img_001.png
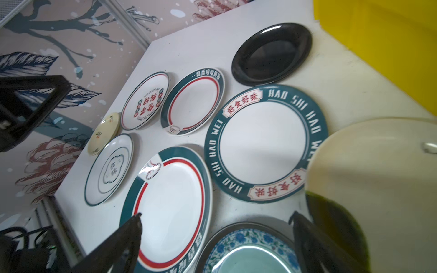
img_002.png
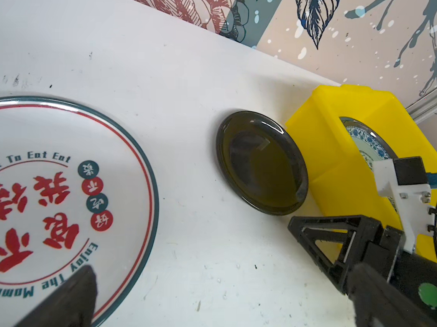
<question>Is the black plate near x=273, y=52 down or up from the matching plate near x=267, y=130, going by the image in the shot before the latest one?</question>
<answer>up</answer>
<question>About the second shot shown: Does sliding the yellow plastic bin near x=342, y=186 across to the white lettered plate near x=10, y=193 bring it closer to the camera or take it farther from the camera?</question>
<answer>closer</answer>
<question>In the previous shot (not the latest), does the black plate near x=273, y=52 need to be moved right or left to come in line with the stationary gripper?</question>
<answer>left</answer>
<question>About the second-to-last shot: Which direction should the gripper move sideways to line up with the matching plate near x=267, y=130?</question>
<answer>right</answer>
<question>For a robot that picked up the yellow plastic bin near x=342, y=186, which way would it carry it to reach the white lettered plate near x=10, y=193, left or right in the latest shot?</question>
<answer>left</answer>
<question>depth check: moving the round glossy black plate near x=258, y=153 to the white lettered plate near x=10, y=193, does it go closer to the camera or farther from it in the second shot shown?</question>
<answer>closer</answer>
